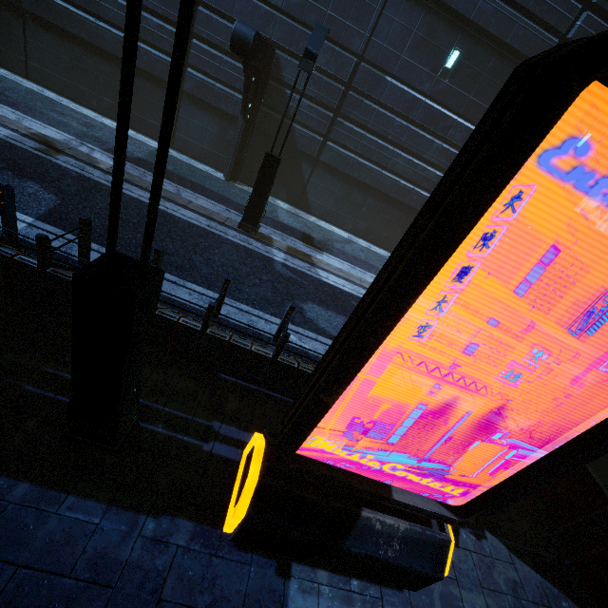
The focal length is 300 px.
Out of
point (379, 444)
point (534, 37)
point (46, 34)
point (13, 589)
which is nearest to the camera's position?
point (13, 589)

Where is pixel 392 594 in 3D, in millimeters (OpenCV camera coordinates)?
(1090, 3561, 3730)

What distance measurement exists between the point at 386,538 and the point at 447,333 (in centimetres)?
829

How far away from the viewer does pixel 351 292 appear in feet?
32.1

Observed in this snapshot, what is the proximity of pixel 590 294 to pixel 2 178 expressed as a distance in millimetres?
22816

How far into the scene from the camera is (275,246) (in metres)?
10.0

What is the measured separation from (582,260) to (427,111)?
10301 millimetres

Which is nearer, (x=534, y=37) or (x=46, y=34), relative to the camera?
(x=534, y=37)

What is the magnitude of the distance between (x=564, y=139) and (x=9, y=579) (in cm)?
1823

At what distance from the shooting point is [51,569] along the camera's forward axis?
9.02 ft

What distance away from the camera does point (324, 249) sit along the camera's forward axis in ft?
38.3

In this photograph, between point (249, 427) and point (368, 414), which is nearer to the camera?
point (249, 427)

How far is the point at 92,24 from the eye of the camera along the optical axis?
11.1 m

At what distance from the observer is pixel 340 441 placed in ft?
16.9

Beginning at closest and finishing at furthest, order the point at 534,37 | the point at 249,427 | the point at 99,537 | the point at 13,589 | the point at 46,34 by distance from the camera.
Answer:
1. the point at 13,589
2. the point at 99,537
3. the point at 249,427
4. the point at 534,37
5. the point at 46,34

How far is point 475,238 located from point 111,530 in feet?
52.0

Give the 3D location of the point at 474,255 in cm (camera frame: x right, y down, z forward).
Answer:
(812, -233, 1448)

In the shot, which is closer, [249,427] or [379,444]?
[249,427]

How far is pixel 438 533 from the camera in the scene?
352cm

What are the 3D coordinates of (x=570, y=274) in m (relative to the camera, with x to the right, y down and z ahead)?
(12.93, -1.45, 14.75)

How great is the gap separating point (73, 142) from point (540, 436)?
44.1ft

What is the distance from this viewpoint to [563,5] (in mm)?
9898

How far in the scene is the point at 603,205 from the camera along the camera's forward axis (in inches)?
519
